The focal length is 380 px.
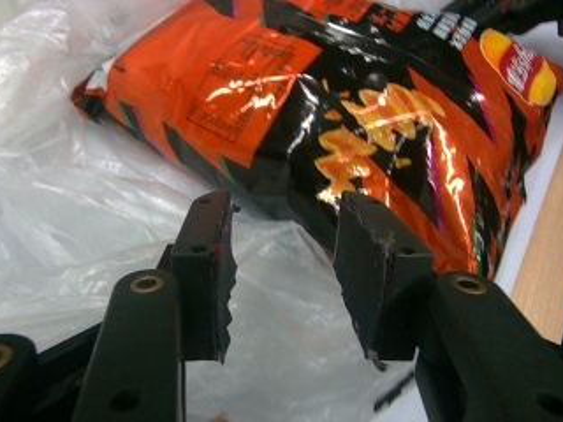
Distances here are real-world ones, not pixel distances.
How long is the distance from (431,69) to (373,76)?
27mm

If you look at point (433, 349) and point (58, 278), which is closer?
point (433, 349)

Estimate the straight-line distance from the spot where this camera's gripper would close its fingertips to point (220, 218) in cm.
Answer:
2.8

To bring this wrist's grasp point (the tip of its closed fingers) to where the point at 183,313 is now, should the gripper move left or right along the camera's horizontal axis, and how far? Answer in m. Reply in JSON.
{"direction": "left", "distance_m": 0.020}

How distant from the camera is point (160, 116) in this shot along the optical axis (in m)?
0.173

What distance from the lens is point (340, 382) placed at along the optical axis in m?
0.165

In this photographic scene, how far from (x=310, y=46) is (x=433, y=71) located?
0.176 ft

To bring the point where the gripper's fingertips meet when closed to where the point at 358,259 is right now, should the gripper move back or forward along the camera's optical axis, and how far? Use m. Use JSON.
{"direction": "back", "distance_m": 0.022}

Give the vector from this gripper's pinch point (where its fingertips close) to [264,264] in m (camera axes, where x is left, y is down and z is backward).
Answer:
(0.008, 0.018, -0.065)

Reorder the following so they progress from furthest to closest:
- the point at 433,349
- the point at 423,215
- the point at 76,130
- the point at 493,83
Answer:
the point at 76,130 → the point at 493,83 → the point at 423,215 → the point at 433,349

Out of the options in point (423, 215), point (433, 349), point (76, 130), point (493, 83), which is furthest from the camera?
point (76, 130)

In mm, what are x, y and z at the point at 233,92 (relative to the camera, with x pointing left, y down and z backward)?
(21, -51, -164)

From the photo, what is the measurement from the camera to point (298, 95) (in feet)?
0.524

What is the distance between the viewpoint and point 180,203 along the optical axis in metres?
0.189

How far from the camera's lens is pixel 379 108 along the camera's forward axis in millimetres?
157

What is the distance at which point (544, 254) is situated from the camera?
0.789 ft

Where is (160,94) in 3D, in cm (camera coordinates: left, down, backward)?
(5.5, -5.4, -17.0)

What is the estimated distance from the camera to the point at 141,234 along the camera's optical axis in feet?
0.582

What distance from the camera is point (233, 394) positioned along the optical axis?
0.153 meters

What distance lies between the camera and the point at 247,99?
163 millimetres

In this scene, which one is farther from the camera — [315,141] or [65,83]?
[65,83]

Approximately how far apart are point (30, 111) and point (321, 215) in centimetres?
17.4

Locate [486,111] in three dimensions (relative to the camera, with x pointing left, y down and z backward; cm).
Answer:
(-8.4, -4.1, -16.4)

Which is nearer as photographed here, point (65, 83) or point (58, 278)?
point (58, 278)

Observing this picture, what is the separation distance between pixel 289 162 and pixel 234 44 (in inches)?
2.47

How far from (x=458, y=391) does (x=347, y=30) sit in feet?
0.508

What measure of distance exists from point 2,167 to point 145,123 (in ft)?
0.251
